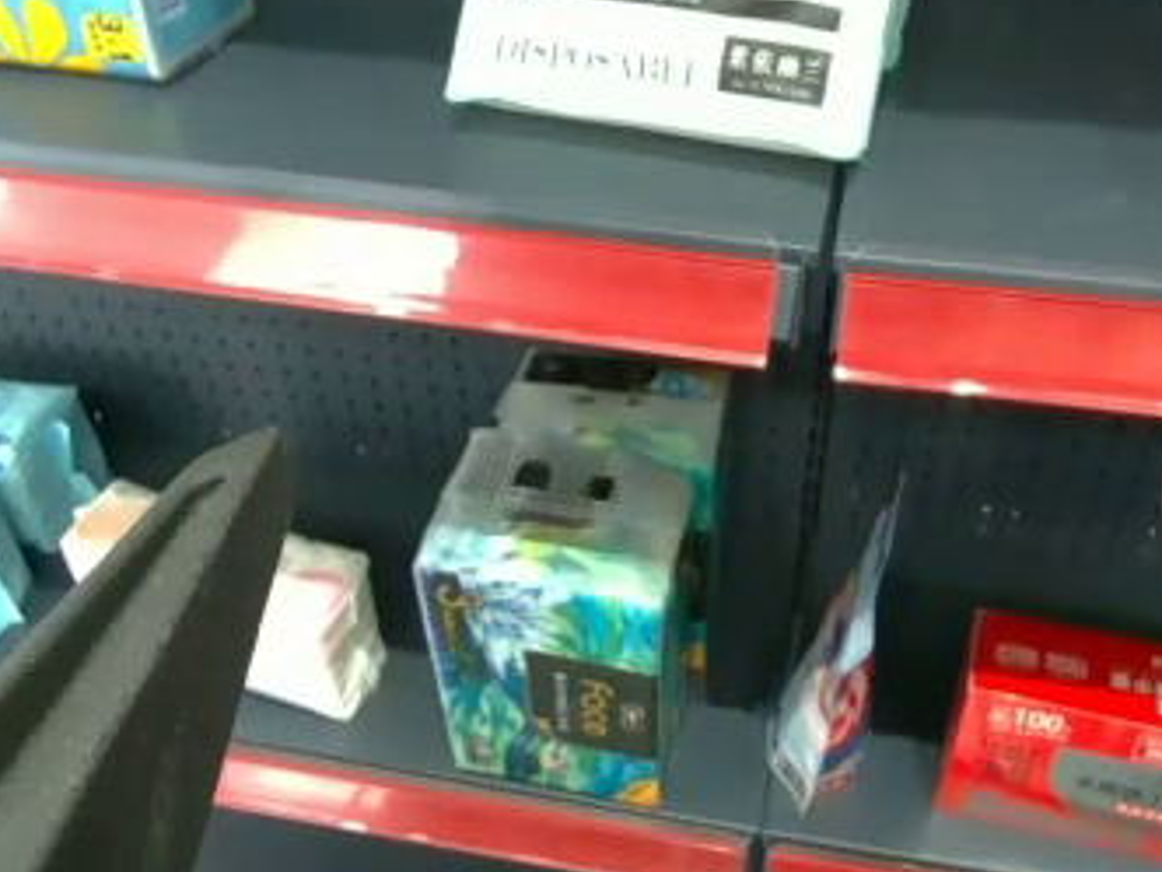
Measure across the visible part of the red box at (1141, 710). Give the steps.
Real size ≈ 11.0 cm
Edges: (1120, 825), (1154, 647)
Apparent size = √((1154 - 1120)² + (825 - 647)²) = 181 px
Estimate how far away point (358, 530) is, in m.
0.907
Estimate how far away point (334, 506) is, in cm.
91.8
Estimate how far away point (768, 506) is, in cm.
80.4
